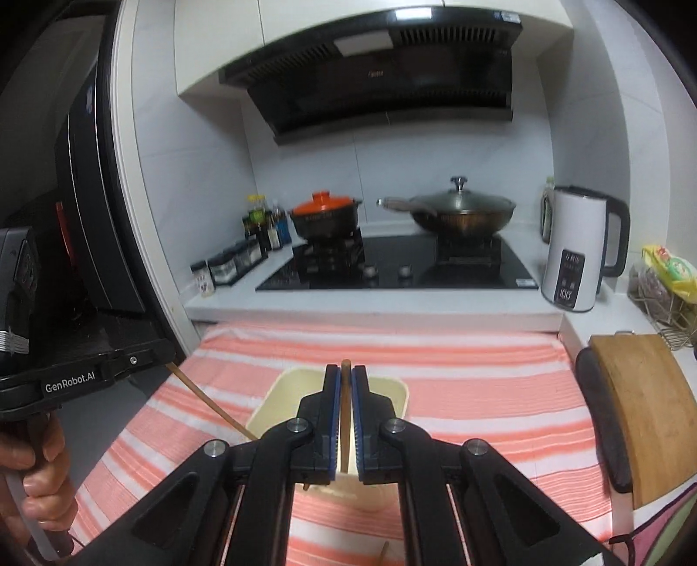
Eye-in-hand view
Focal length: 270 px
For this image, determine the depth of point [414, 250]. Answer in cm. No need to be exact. 81 cm
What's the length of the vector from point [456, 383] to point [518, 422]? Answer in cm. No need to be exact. 13 cm
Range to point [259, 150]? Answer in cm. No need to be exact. 102 cm
